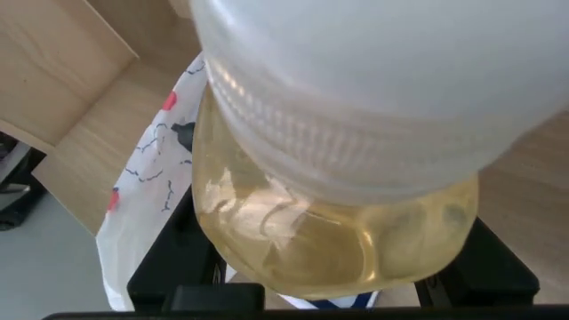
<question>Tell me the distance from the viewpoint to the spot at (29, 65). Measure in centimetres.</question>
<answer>52.4 cm.</answer>
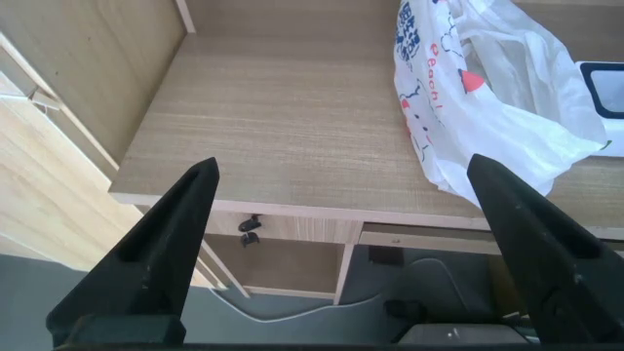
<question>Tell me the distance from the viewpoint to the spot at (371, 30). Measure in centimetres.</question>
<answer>53.0 cm.</answer>
